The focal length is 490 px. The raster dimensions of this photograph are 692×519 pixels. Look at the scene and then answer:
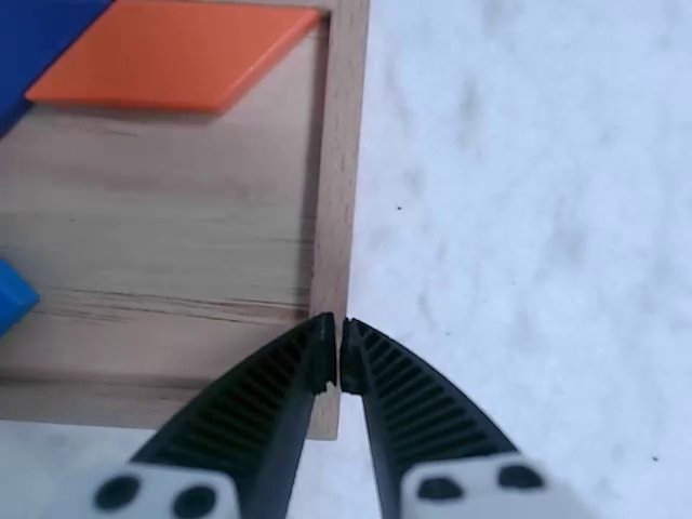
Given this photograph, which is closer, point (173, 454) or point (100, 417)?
point (173, 454)

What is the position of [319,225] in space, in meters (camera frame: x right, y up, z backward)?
(-0.010, 0.009, -0.128)

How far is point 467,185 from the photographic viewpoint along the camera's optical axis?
133 millimetres

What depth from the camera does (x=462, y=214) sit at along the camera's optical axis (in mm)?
134

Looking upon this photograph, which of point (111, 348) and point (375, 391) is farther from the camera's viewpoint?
point (111, 348)

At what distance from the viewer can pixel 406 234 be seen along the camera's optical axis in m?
0.135

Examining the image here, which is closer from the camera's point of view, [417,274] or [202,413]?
[202,413]

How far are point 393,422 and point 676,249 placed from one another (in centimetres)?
9.9

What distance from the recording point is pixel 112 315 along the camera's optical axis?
134mm

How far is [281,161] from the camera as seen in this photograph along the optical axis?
0.425ft

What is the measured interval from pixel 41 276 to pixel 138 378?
0.125 feet

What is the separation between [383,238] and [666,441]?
0.339ft

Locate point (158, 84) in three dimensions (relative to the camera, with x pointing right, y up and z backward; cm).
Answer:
(-4.9, 4.3, -12.0)

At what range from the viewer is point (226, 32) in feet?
0.388

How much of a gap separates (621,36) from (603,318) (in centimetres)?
7.6

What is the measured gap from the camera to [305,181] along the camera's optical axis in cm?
13.0

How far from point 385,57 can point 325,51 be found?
0.62 inches

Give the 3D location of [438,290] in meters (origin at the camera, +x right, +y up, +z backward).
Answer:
(0.022, -0.009, -0.137)

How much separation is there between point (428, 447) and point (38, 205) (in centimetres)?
11.7

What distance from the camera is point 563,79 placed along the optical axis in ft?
0.425

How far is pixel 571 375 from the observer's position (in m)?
0.141
